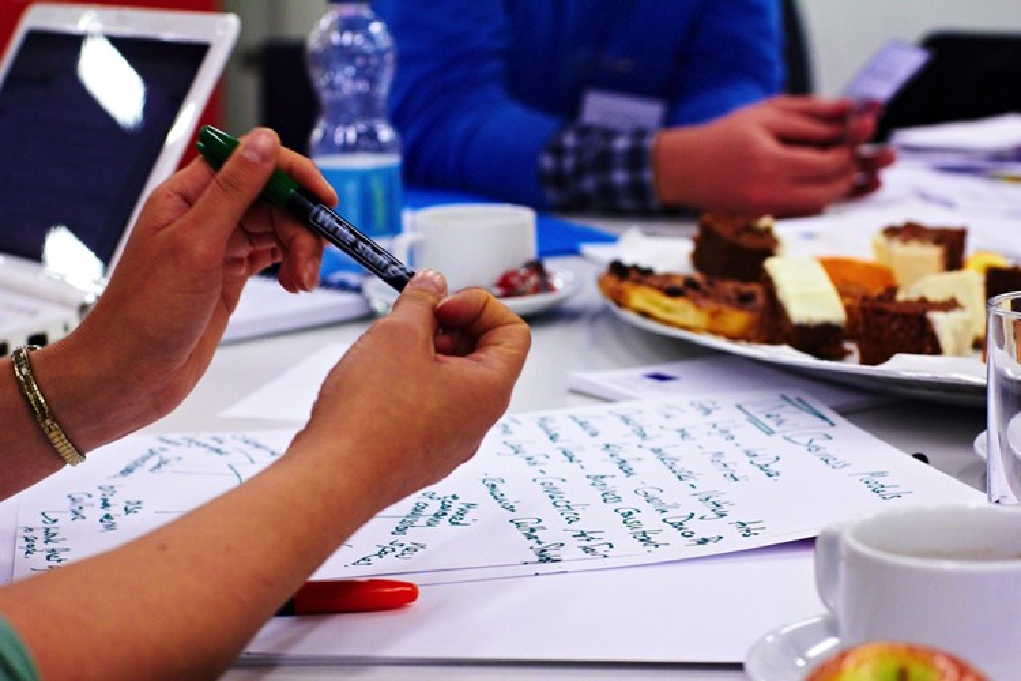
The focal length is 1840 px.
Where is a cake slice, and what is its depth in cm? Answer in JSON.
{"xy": [690, 301], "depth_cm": 120.2}
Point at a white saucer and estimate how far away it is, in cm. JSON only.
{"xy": [515, 304], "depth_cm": 130.6}
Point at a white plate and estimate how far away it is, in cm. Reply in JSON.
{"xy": [848, 369], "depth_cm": 107.7}
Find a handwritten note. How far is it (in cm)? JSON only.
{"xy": [532, 488], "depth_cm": 99.2}
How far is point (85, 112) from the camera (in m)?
1.350
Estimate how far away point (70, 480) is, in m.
1.026
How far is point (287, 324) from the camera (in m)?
1.334
